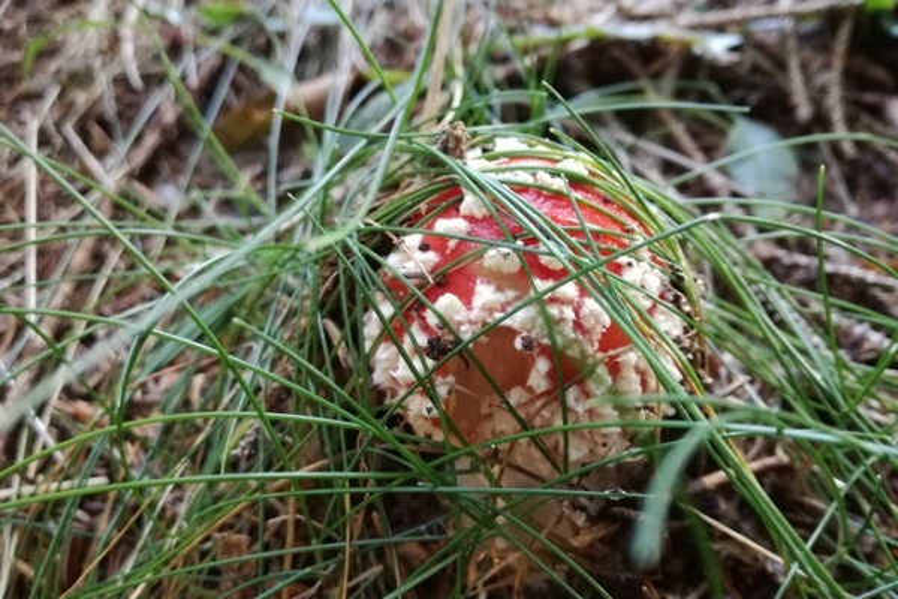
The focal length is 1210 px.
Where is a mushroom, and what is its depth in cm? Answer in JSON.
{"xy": [526, 318], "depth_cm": 18.7}
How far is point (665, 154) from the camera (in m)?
0.298
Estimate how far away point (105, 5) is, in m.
0.325
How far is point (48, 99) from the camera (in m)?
0.298
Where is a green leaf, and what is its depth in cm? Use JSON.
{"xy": [761, 160], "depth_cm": 29.3}
